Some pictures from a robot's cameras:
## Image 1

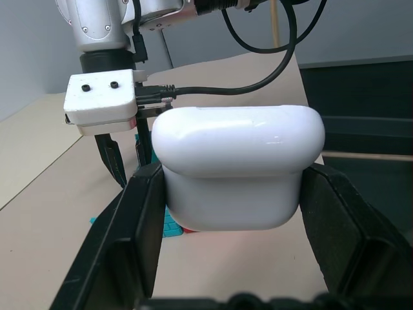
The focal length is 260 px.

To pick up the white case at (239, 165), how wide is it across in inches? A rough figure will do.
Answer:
Maybe 2 inches.
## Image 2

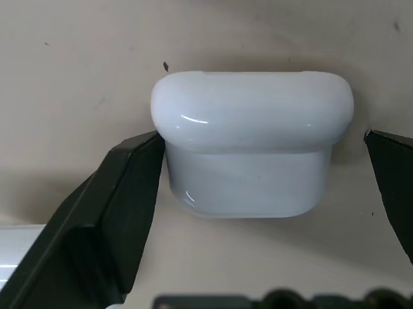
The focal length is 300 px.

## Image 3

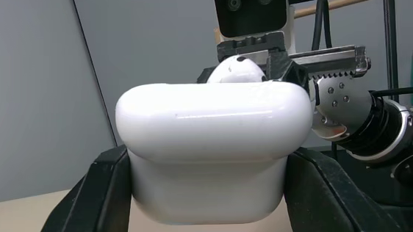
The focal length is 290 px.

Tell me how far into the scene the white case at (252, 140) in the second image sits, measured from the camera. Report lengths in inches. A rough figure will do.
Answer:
That's 3 inches.
